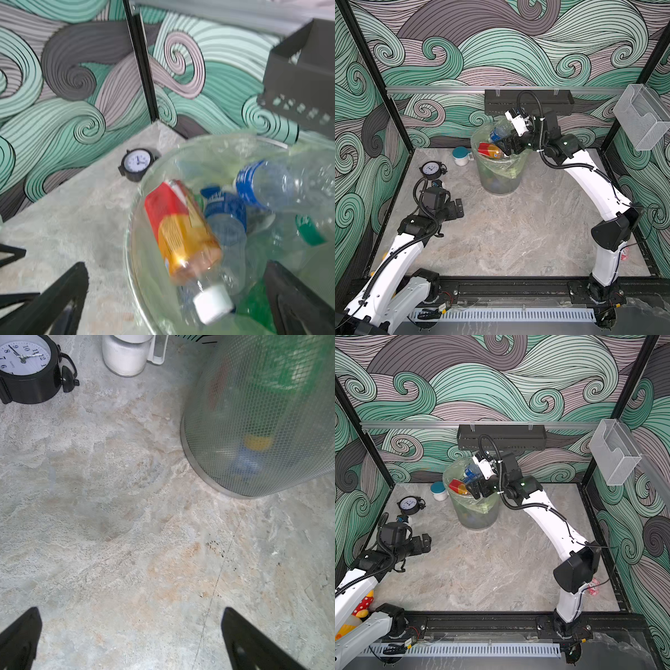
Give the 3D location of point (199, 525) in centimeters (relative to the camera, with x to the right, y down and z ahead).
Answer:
(4.6, 3.5, 30.9)

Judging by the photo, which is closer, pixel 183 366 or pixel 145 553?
pixel 145 553

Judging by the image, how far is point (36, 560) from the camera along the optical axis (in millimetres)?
210

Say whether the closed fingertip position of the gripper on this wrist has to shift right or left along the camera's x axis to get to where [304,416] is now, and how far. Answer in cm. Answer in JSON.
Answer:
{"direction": "right", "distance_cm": 13.4}

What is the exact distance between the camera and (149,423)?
1.098ft

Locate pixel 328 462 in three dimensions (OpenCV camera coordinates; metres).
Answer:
(0.149, -0.036, 0.215)

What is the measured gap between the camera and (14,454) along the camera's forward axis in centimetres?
23.6

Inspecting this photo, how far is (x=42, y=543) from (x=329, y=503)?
506 mm

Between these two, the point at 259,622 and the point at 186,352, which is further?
the point at 186,352

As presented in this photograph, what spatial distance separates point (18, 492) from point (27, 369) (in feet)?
0.583

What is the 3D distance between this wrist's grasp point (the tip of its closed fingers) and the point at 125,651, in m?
0.179

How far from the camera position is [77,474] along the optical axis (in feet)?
0.858

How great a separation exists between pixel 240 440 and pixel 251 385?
0.053m

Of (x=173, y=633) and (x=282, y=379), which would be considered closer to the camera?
(x=282, y=379)

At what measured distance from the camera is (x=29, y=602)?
0.642 feet

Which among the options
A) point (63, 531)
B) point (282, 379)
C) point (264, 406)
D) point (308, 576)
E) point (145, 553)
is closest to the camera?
point (282, 379)

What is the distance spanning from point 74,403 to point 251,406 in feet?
0.850

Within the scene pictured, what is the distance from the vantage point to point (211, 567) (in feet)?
0.971

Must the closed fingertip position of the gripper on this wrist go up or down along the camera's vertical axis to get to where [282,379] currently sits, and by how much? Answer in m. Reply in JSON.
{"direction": "up", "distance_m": 0.151}

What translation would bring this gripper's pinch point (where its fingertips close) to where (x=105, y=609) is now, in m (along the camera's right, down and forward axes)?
(-0.060, 0.074, 0.135)

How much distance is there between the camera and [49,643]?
0.193 meters

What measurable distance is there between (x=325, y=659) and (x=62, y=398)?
54.9 cm

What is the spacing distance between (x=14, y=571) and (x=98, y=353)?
37.6 cm

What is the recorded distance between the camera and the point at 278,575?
0.333 meters

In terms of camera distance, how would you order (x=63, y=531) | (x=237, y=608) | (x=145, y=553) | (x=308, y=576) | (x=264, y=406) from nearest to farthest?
(x=264, y=406), (x=63, y=531), (x=145, y=553), (x=237, y=608), (x=308, y=576)

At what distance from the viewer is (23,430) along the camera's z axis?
25.0cm

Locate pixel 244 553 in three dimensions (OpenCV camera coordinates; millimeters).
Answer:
(116, 76, 323)
